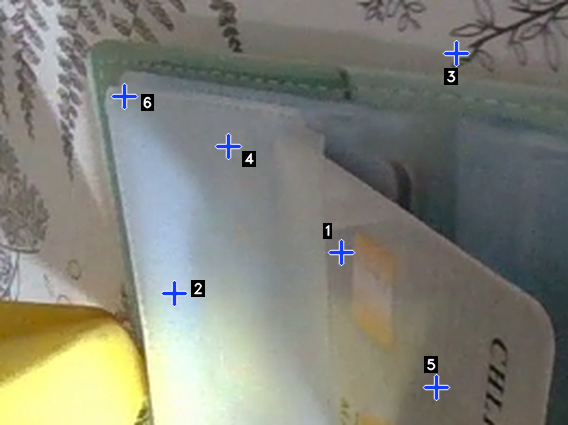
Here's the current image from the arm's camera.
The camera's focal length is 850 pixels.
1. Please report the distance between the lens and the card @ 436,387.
About 8.5 cm.
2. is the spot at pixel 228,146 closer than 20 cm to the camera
Yes.
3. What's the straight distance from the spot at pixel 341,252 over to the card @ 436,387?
About 2.3 cm.
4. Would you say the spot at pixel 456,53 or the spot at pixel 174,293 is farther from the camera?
The spot at pixel 174,293.
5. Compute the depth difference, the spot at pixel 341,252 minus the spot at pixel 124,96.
About -3.5 cm.
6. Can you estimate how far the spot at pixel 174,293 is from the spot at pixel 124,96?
About 3.3 cm.
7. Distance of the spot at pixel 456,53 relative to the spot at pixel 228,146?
About 3.7 cm.
